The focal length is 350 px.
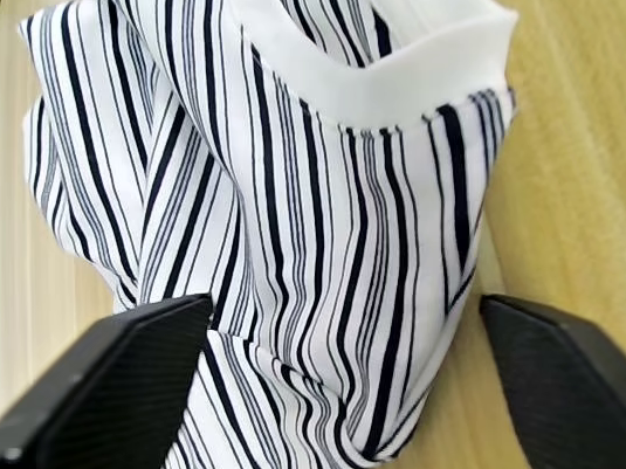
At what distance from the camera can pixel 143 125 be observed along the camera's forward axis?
0.18 metres

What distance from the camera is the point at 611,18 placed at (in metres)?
0.08

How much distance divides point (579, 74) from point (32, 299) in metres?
0.37

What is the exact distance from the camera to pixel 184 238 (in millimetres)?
146

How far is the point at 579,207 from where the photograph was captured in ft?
0.27

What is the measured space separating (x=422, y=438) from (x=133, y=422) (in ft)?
0.25

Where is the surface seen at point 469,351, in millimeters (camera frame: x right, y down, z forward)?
(44, 33, 94)

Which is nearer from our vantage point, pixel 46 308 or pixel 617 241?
pixel 617 241

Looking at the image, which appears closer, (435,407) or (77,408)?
(77,408)

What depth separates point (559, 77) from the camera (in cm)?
8.9

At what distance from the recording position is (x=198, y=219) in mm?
145

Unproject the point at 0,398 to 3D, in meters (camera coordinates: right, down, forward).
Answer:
(-0.291, 0.153, 0.339)

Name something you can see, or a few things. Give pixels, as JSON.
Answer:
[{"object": "striped cloth", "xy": [314, 252]}]

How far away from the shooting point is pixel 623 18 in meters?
0.08

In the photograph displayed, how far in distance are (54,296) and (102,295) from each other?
0.252 feet

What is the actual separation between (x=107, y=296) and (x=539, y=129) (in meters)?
0.23

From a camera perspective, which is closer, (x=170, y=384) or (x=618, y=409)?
(x=618, y=409)

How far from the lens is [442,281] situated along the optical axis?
90 millimetres
